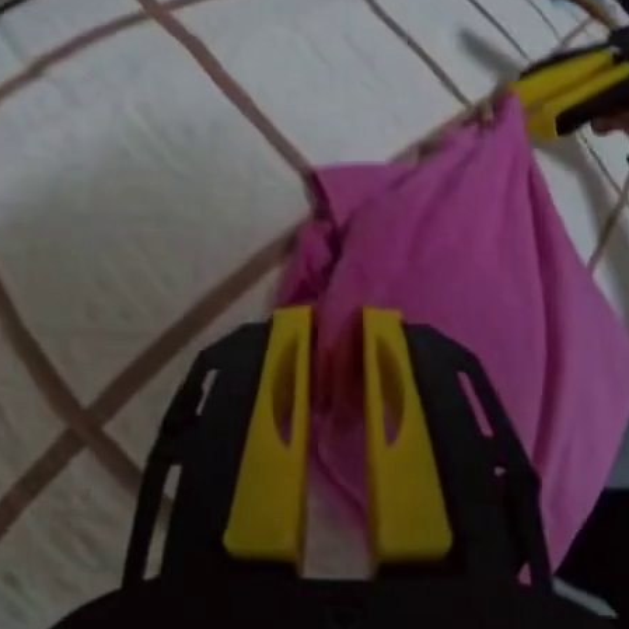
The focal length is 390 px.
Point (357, 83) has a depth from the camera of 11.3 inches.
Point (268, 222) is more remote from the camera than point (157, 306) by 1.2 inches.
The distance from the camera to point (625, 289) exceeds that to point (84, 136) by 7.4 inches.
The range from the camera to point (230, 250) is 8.8 inches.
The estimated depth of point (346, 556) from the camera is 8.3 inches.
